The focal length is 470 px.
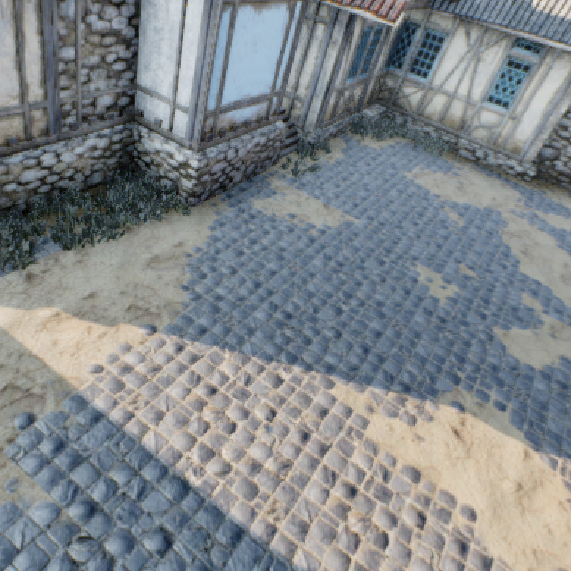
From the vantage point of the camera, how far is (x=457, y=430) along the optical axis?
6.54 m

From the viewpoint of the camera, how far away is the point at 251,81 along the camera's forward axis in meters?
9.22

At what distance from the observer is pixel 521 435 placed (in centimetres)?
682

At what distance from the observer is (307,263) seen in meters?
8.65

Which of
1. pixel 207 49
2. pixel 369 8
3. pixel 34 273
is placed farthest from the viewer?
pixel 369 8

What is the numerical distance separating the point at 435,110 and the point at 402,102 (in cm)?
105

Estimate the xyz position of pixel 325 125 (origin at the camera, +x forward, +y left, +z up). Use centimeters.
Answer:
(1315, -98, 433)

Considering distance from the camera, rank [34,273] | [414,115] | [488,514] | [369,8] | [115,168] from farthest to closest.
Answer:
[414,115] → [369,8] → [115,168] → [34,273] → [488,514]

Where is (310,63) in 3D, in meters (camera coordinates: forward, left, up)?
(11.91, -0.53, 5.44)

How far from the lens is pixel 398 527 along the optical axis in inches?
205

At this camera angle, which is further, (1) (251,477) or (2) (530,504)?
(2) (530,504)

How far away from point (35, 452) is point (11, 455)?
239mm

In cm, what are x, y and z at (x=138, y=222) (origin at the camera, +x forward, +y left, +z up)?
(817, 266, 112)

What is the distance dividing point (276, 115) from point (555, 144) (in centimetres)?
889

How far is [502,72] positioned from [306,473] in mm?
13364

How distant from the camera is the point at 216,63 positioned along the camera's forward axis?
797cm

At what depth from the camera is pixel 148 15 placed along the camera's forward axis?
312 inches

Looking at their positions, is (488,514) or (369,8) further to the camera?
(369,8)

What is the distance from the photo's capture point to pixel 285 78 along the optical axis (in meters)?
10.3

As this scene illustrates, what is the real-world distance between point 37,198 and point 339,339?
5.55 meters

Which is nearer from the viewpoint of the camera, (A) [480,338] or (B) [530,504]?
(B) [530,504]

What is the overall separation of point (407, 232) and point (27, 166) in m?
7.58

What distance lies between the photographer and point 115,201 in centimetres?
789
